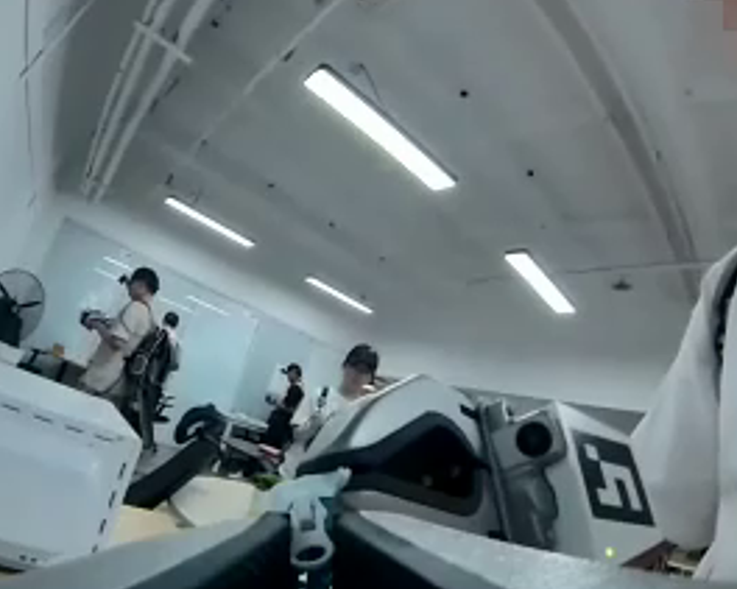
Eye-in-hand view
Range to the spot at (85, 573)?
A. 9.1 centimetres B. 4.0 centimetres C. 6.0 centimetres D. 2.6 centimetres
C

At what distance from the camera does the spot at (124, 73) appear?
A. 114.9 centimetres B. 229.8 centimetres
B

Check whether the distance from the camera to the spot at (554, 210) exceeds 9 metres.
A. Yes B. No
B

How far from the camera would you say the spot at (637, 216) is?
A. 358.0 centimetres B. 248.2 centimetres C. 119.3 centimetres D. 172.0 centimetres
A

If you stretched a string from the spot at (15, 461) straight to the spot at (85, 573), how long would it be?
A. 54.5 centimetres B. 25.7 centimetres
A

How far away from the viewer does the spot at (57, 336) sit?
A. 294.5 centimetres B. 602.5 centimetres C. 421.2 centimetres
C

